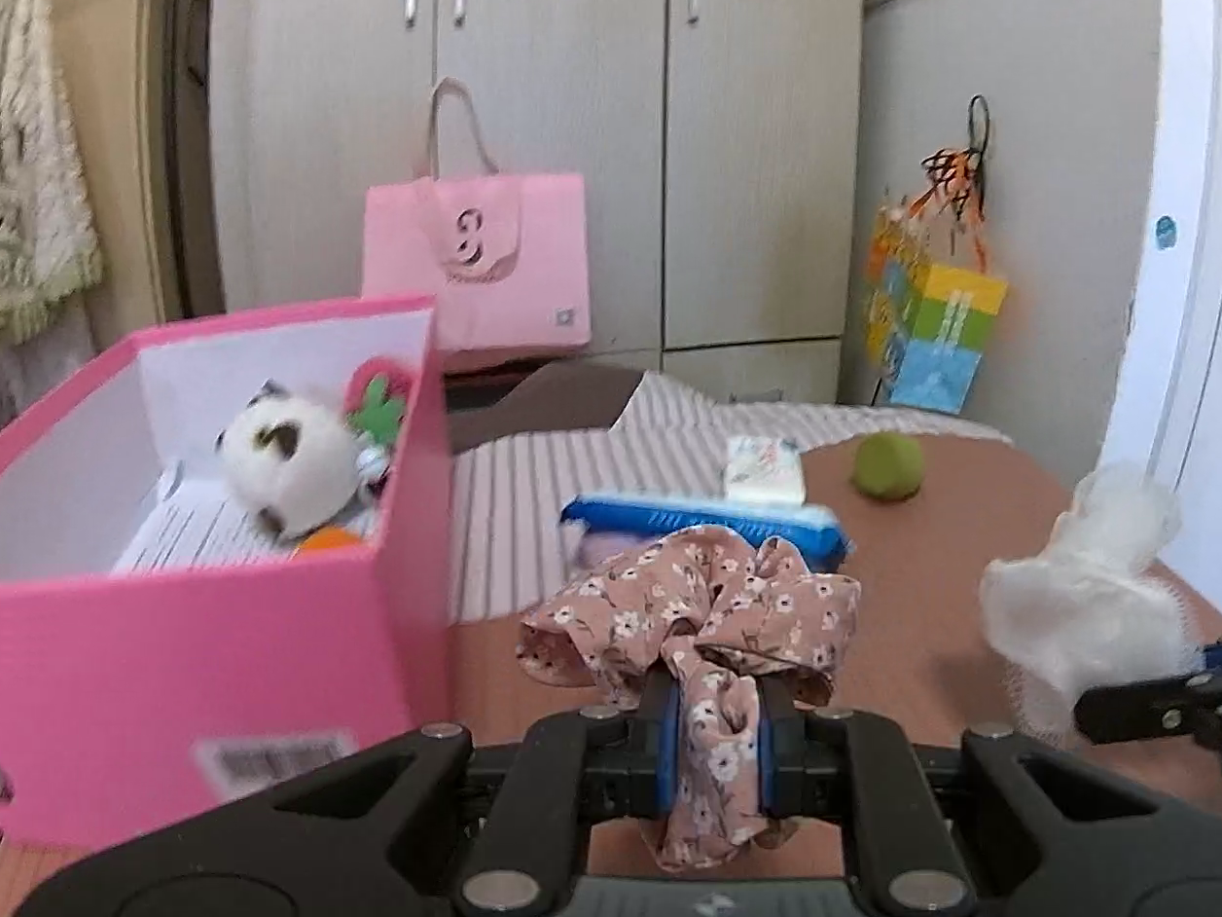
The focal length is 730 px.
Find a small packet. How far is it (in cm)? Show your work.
Pixel: (766, 470)
Opposite edges: (724, 469), (803, 471)
Apparent size = sqrt((803 - 724)^2 + (471 - 469)^2) = 79 px
True size: about 4.4 cm
Distance from the camera = focal length * true size / apparent size = 730 * 4.4 / 79 = 40.7 cm
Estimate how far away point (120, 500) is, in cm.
30.7
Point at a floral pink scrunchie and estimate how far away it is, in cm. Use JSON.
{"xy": [702, 616], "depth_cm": 15.5}
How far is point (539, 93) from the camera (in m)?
0.918
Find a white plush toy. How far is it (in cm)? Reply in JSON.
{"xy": [289, 460], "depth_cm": 30.4}
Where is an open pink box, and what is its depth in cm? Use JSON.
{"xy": [167, 679], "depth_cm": 14.1}
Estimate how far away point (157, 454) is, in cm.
35.8
